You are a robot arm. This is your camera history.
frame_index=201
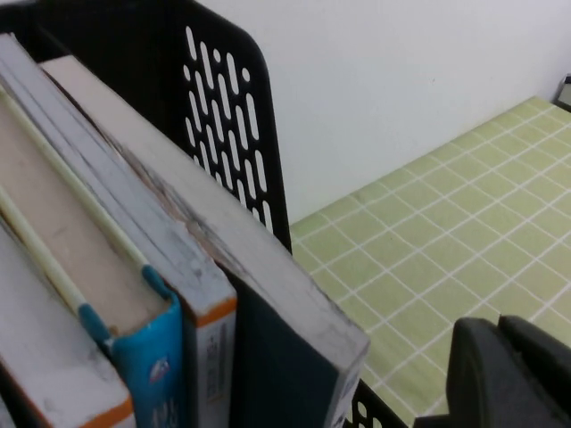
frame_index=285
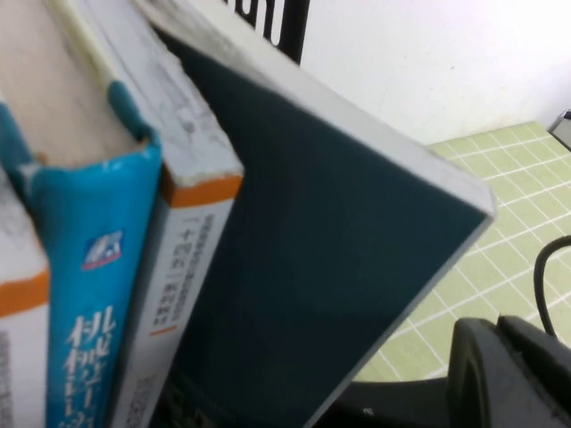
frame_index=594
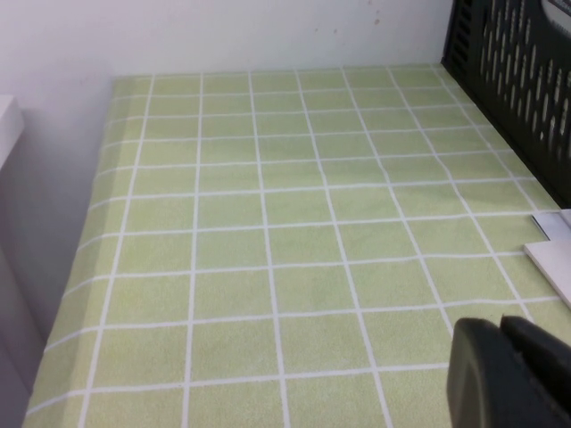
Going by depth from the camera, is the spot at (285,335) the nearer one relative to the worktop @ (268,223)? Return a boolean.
True
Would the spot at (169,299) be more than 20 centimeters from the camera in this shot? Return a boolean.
True
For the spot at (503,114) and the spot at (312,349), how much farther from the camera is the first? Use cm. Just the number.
17.9
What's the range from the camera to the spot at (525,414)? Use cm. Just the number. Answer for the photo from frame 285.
7.8
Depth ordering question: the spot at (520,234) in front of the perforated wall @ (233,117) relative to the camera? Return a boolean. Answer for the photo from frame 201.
False
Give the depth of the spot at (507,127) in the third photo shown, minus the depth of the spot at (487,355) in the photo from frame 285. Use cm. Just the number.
36.2
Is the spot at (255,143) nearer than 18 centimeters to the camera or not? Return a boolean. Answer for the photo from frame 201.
False
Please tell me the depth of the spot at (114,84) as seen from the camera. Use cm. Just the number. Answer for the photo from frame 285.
7.7
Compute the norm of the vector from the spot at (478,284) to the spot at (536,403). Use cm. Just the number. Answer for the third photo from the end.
49.8
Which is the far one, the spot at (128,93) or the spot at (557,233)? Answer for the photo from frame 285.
spot at (557,233)
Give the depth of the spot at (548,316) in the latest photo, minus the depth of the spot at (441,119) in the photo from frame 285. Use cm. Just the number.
-33.8
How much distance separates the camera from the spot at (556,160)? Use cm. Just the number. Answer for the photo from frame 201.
75.2
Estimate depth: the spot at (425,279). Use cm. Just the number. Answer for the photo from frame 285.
9.0
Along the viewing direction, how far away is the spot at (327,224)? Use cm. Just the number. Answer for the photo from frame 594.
36.4
